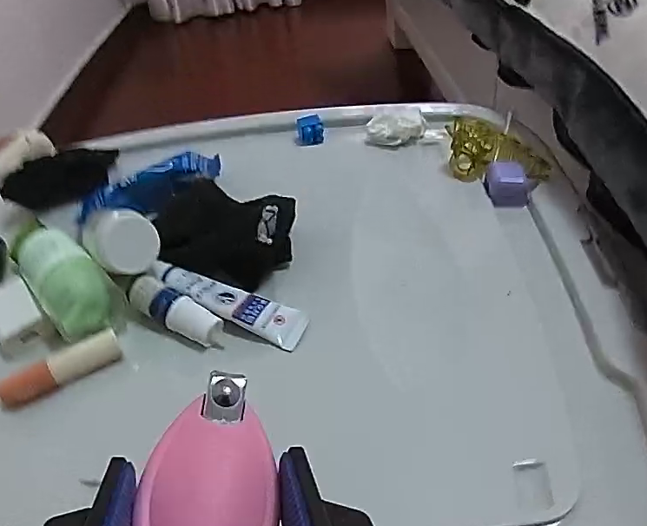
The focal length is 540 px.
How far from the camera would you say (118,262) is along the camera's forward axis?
0.30 meters

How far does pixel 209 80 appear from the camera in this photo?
1305mm

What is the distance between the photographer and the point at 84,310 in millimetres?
289

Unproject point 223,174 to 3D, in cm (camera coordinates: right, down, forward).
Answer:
(-8.0, -7.4, 42.7)

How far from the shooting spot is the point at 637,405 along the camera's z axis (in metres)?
0.26

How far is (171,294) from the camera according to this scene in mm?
308

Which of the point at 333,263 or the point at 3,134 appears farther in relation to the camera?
the point at 3,134

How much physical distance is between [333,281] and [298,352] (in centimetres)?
5.8

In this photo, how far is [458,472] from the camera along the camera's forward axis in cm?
23.7

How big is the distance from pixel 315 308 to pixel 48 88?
1.03 meters

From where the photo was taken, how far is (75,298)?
0.938 feet

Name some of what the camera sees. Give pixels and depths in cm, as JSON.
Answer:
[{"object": "lid", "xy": [421, 347], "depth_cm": 29.3}, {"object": "tube", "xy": [234, 308], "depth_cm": 30.9}, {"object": "pink case", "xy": [208, 503], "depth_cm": 10.5}]

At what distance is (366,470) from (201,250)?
17.3 centimetres

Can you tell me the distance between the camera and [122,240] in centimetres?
30.0

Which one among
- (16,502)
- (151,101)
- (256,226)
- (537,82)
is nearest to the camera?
(16,502)

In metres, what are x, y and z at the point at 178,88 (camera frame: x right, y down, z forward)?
(-0.355, -0.461, 1.286)

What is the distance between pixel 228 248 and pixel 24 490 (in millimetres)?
191

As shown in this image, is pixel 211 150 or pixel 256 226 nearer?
pixel 256 226
